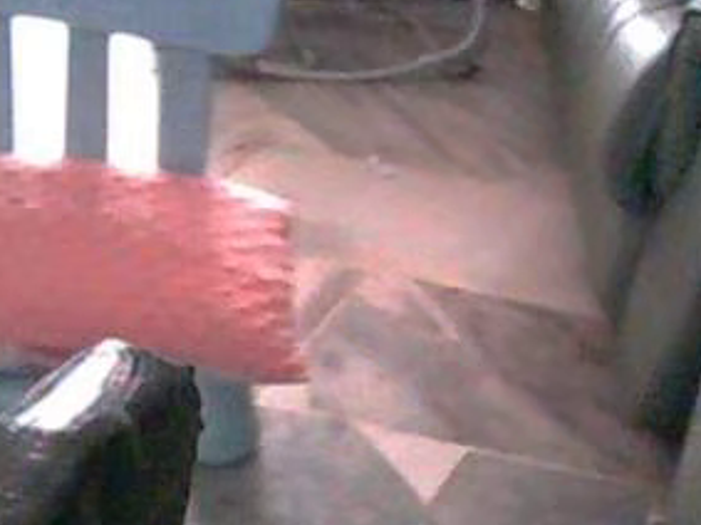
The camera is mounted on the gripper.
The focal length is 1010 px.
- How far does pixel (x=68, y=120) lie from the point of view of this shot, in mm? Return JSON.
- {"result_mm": 922}
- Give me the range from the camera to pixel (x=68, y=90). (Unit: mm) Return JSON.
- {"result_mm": 915}
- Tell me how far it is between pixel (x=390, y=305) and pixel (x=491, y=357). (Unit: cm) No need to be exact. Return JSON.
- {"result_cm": 16}
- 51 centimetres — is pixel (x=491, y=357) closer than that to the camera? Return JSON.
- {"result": false}
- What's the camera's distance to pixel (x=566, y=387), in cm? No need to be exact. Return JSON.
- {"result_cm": 122}
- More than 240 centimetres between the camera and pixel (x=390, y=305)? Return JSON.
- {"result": false}
